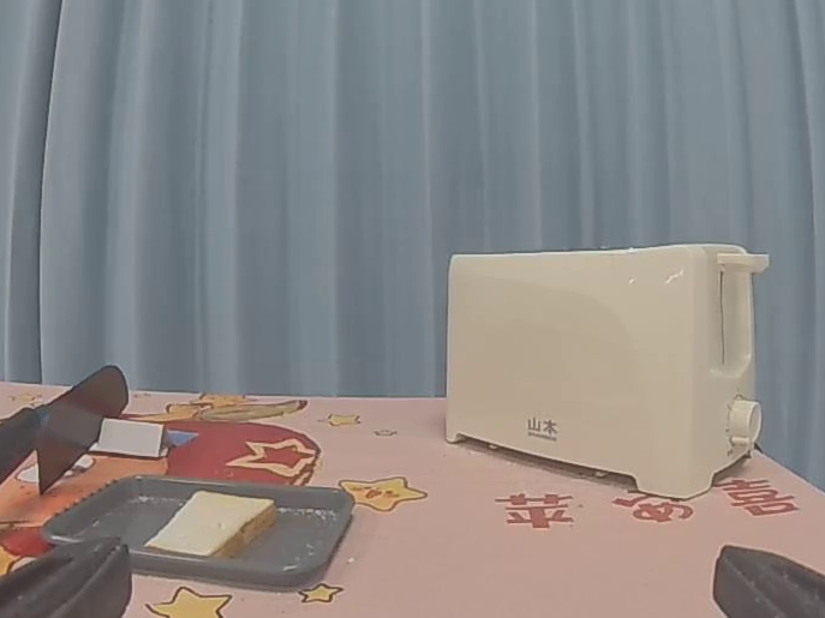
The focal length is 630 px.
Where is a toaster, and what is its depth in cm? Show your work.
Position in the image: (615, 359)
Opposite edges: (604, 470), (608, 250)
Size in the image = √((608 - 604)² + (470 - 250)²) = 220 px
Actual size ≈ 14.7 cm
Distance from the camera = focal length · actual size / size in the image = 630 · 14.7 / 220 = 42.1 cm
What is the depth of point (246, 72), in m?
1.219
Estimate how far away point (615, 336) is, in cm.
39.9
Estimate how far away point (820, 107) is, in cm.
115.6
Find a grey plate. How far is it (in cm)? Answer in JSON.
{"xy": [287, 557], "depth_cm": 29.3}
